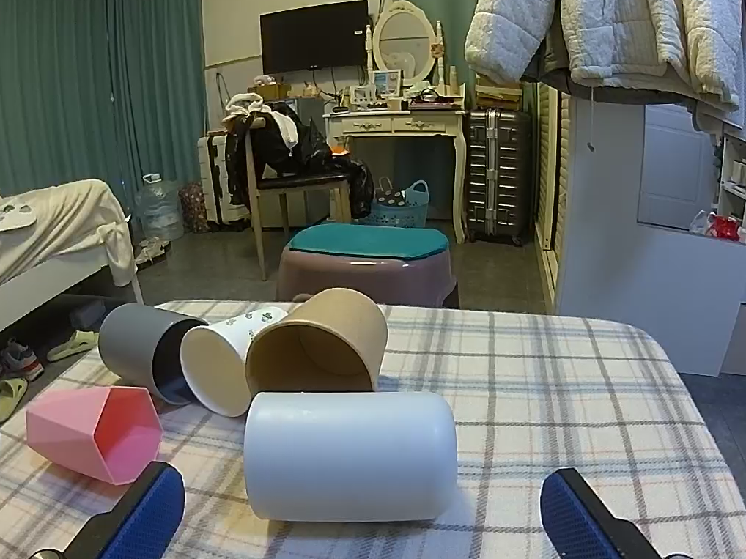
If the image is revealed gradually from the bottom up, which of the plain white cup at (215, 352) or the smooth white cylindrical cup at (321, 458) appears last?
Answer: The plain white cup
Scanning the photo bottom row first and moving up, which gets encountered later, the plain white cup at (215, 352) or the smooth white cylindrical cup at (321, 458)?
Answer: The plain white cup
